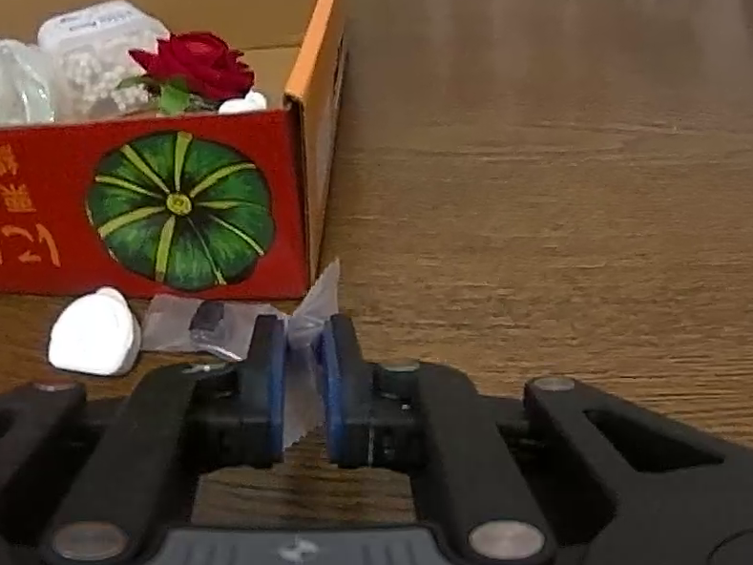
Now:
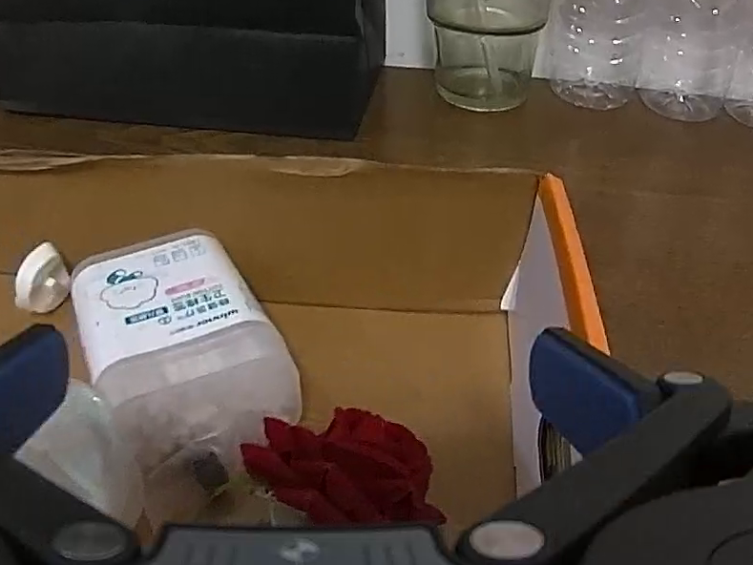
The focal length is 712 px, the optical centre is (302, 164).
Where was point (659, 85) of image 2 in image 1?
out of view
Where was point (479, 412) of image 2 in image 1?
hidden
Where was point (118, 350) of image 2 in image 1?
[62, 37]
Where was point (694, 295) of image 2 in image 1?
[483, 32]
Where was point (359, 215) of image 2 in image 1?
out of view
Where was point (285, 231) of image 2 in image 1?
out of view
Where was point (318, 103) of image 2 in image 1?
out of view
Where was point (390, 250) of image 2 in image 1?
out of view
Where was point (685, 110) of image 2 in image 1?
out of view
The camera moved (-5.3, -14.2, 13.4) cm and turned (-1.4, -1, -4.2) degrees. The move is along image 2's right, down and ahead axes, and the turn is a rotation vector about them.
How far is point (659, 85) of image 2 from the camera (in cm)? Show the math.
Same point in image 1: out of view, so can't triangulate
Depth by eye ≈ 42.4 cm
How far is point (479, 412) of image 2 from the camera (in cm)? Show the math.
Same point in image 1: hidden, so can't triangulate
Depth by eye ≈ 24.2 cm
